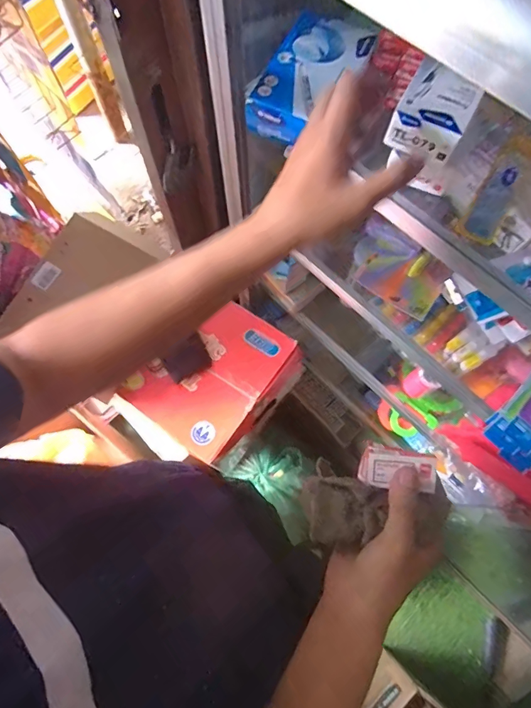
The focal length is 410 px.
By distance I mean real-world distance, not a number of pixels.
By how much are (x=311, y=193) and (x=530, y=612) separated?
154.6cm

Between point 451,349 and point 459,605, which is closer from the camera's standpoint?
point 451,349

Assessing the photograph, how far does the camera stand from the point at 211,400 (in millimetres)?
801

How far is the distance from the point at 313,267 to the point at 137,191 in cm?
133.2

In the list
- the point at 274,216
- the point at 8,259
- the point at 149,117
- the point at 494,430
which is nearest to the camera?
the point at 274,216

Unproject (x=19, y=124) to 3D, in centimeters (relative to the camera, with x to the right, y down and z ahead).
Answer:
(-66.6, -62.0, 110.2)

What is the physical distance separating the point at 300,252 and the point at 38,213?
60.4cm

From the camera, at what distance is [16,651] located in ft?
0.620

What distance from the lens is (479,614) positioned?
121.0 cm

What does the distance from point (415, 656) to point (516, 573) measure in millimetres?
391

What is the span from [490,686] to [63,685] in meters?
1.466

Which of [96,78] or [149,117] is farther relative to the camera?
[96,78]

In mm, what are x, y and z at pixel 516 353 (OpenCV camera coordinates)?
(436, -1, 707)

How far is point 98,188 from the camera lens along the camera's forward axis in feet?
5.032

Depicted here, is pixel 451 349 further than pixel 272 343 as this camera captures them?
No

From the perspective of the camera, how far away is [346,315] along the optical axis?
955 millimetres

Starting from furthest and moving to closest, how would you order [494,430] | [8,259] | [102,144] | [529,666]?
[102,144] → [529,666] → [8,259] → [494,430]

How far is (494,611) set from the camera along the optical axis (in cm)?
120.1

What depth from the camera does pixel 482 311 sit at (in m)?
0.586

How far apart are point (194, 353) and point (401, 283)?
1.383ft

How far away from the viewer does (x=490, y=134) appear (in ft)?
1.691

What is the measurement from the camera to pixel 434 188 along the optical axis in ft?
1.342

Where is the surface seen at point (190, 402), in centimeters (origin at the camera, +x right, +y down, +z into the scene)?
(-14.8, 9.5, 80.3)
